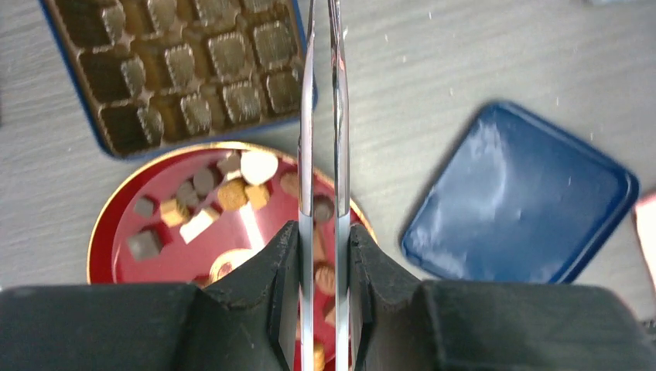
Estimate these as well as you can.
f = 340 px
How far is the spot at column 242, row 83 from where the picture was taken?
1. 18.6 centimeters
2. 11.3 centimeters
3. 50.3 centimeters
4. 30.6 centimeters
4.
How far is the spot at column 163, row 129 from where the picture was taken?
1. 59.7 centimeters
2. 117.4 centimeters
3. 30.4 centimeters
3.
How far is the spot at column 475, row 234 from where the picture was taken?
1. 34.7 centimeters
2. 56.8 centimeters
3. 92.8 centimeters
1.
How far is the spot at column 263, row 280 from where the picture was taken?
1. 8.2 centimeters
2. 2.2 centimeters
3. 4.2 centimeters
1.
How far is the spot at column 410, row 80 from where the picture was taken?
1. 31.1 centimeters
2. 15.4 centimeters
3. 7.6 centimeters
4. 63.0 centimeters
1.
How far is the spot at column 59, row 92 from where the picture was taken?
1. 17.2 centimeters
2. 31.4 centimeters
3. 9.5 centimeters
2.
